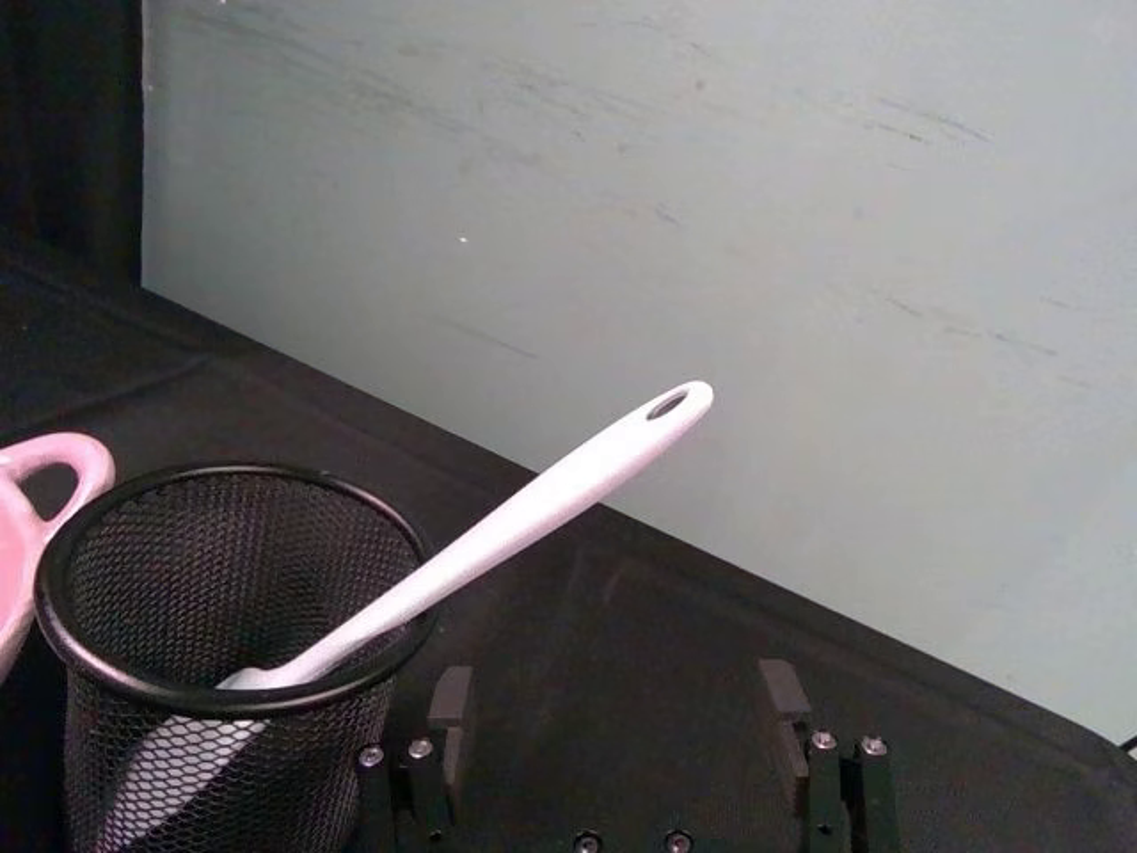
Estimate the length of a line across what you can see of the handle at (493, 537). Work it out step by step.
Actual size ~ 1.0 cm
Edges: (481, 520), (507, 556)
Size in pixels = sqrt((507 - 481)**2 + (556 - 520)**2) = 44 px
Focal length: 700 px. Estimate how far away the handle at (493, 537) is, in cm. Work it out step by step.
Depth = focal length * actual size / size in pixels = 700 * 1.0 / 44 = 15.9 cm
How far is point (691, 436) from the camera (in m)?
0.74
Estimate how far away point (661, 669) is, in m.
0.33
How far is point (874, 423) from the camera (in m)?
0.68
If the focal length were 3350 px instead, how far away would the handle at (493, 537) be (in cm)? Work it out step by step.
Depth = focal length * actual size / size in pixels = 3350 * 1.0 / 44 = 76.1 cm
